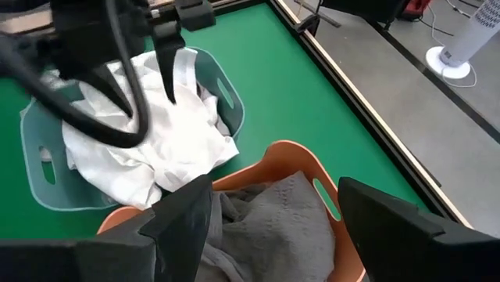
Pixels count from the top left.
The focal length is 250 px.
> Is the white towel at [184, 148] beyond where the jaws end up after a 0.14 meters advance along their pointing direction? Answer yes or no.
Yes.
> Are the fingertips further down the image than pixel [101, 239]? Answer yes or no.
No.
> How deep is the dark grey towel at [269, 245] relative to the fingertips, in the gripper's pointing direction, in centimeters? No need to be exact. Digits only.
13
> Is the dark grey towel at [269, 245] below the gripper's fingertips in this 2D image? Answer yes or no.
Yes.
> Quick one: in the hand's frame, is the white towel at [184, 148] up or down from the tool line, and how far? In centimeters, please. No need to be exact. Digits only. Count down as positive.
8
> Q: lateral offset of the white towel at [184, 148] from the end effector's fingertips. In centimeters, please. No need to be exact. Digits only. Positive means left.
11
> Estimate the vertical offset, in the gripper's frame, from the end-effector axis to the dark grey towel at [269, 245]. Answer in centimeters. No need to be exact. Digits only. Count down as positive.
15
